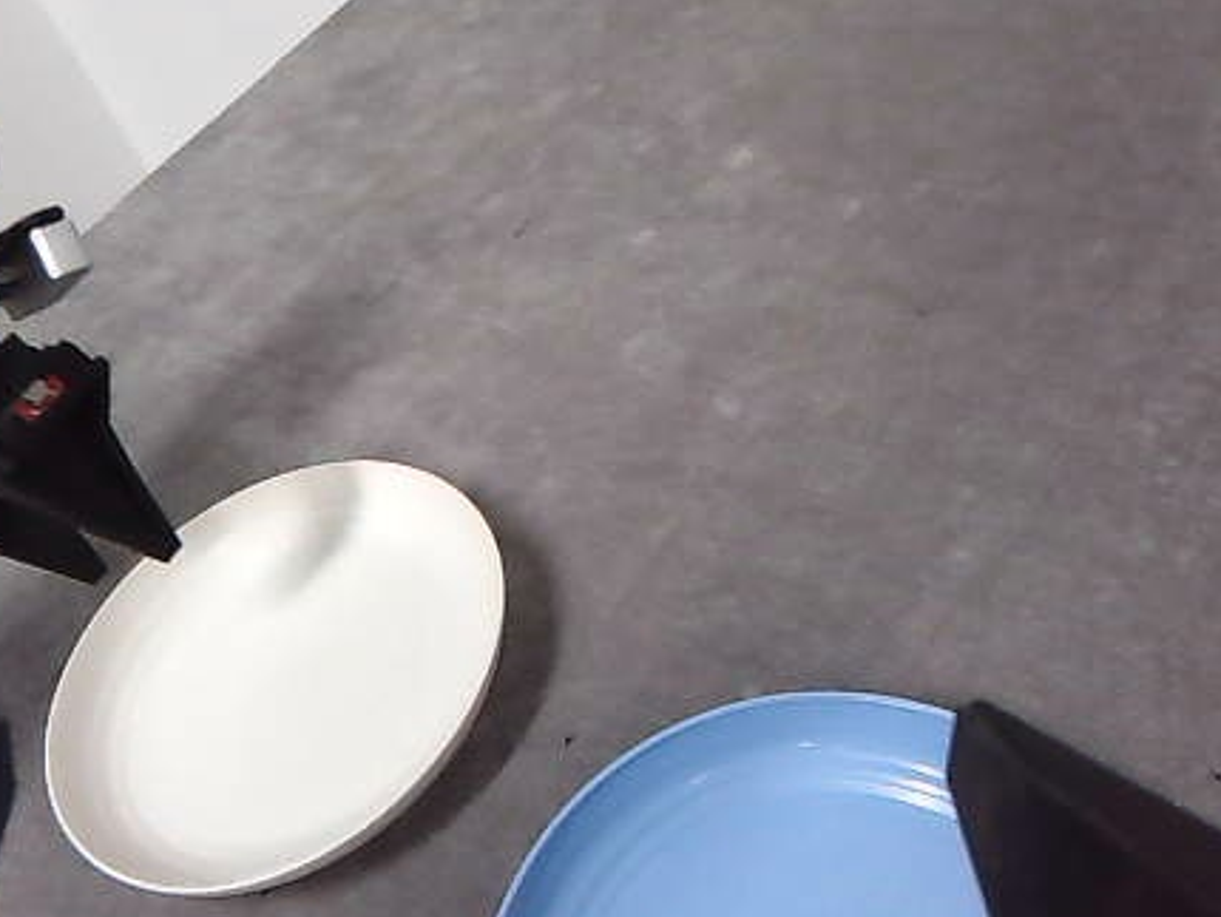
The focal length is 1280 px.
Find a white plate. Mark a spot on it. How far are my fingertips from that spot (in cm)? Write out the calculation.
Where the fingertips would meet: pixel (489, 745), depth ≈ 12.3 cm
White plate: pixel (282, 677), depth ≈ 52.4 cm
Ahead = object depth - fingertip depth = 52.4 - 12.3 = 40.1 cm
Right of the fingertips ≈ -8.2 cm
Down from the fingertips ≈ 6.8 cm
Distance = √(ahead² + right² + down²) = √(40.1² + (-8.2)² + 6.8²) = 41.5 cm
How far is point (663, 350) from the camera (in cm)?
58.5
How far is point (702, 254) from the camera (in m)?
0.623
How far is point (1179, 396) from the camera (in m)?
0.470
